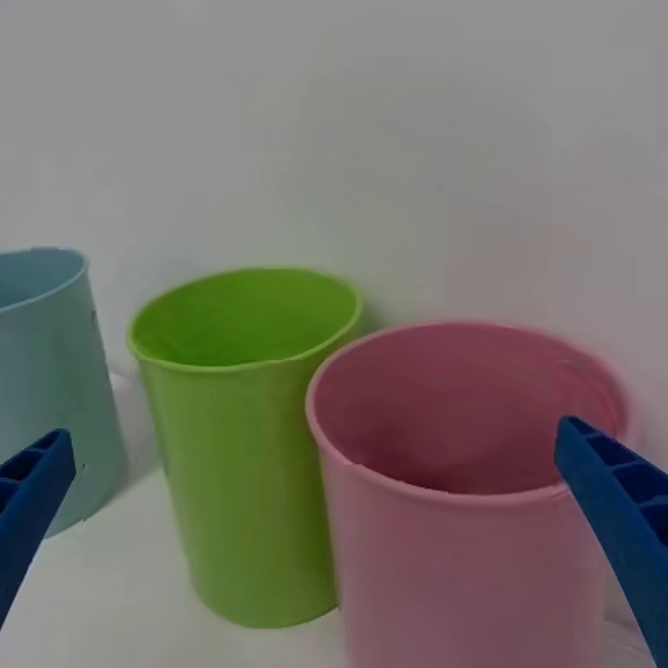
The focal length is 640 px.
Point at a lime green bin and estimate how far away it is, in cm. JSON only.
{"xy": [245, 468], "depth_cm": 40.8}
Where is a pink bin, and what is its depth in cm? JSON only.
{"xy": [466, 582], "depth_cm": 28.3}
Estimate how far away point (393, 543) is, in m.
0.291
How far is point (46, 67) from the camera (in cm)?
66.8
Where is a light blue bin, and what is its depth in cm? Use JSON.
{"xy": [8, 372], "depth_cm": 51.1}
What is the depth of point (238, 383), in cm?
38.1
